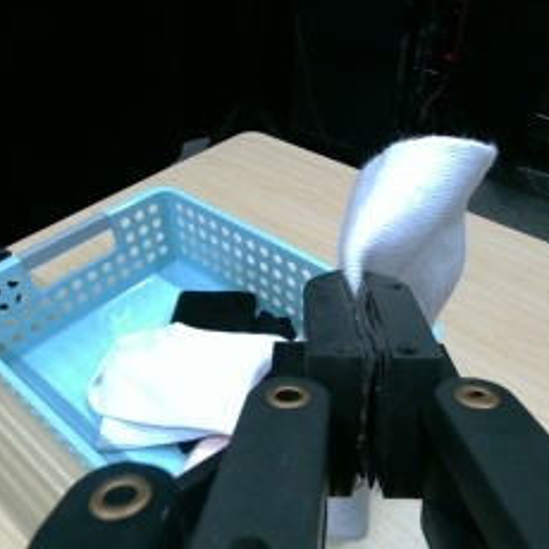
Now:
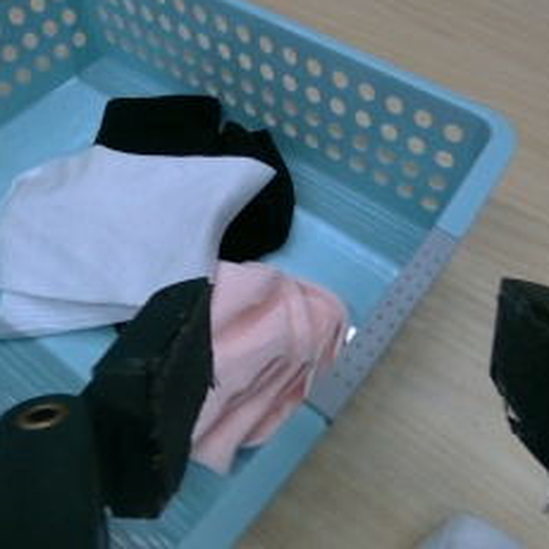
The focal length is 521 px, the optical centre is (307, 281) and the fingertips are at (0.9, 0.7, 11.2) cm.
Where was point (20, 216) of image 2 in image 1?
[122, 366]
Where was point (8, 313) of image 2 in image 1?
[107, 432]
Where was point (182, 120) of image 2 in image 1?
[231, 307]
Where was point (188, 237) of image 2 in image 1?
[237, 385]
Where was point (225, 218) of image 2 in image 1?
[261, 373]
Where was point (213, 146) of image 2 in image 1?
[252, 325]
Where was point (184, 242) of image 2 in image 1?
[234, 388]
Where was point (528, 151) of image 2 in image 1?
[468, 338]
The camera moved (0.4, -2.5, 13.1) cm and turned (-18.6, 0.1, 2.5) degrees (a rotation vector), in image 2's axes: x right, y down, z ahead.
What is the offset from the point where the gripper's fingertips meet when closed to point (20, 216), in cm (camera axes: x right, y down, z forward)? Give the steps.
Match in image 1: (122, 366)
Lens distortion: small
Without the rotation = (122, 366) rotated by (18.6, -0.1, -2.5) degrees = (122, 203)
Shift in x = 122 - 20 = 102 px
Pixels from centre = 122 - 307 = -185 px
Depth = (focal length * move right - pixels from centre * move ahead) / shift = (521 * 0.4 - (-185) * 13.1) / 102 = (208.4 - (-2423.5)) / 102 = 2631.9 / 102 = 25.8 cm
Right of the camera = (x - centre x) * depth / focal length = (20 - 307) * 25.8 / 521 = -14.2 cm
Down from the camera = (y - centre y) * depth / focal length = (216 - 281) * 25.8 / 521 = -3.2 cm
From the fingertips = (right, down, depth) - fingertips = (-14.2, -3.2, 25.8) - (0.9, 0.7, 11.2) = (-15.1, -3.9, 14.6) cm
Between the fingers? no
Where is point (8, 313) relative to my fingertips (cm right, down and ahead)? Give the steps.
Match in image 1: (107, 432)
Lens distortion: small
Without the rotation = (107, 432) rotated by (18.6, -0.1, -2.5) degrees = (117, 267)
Shift in x = 117 - 8 = 109 px
Pixels from centre = 117 - 307 = -190 px
Depth = (focal length * move right - pixels from centre * move ahead) / shift = (521 * 0.4 - (-190) * 13.1) / 109 = (208.4 - (-2489)) / 109 = 2697.4 / 109 = 24.7 cm
Right of the camera ~ -14.3 cm
Down from the camera ~ 1.6 cm
From the fingertips = (right, down, depth) - fingertips = (-14.3, 1.6, 24.7) - (0.9, 0.7, 11.2) = (-15.2, 0.9, 13.5) cm
Between the fingers? no
